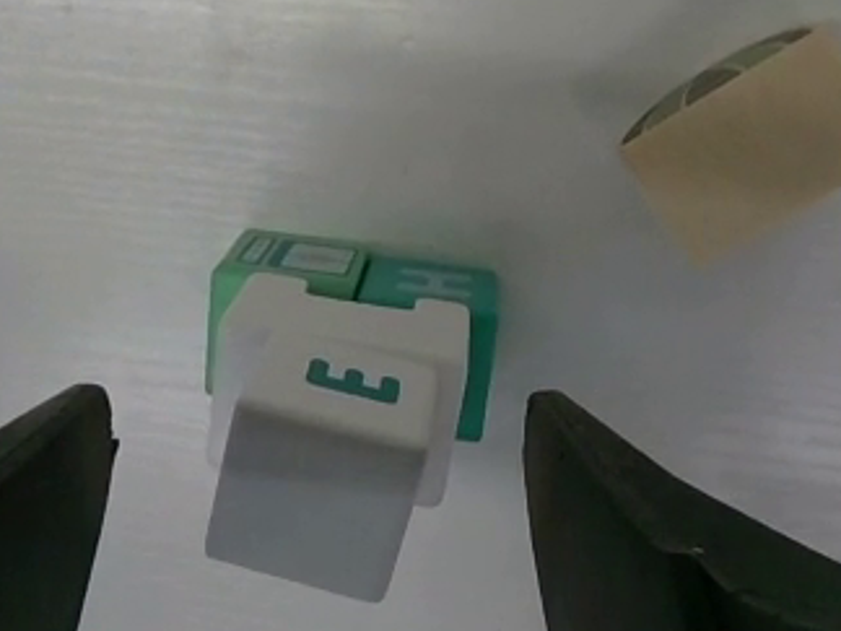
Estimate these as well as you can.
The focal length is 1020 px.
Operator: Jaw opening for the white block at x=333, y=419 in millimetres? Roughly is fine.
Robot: About 28 millimeters
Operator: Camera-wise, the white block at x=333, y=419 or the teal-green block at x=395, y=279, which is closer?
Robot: The white block
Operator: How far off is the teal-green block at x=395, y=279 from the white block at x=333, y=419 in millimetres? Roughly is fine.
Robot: About 73 millimeters
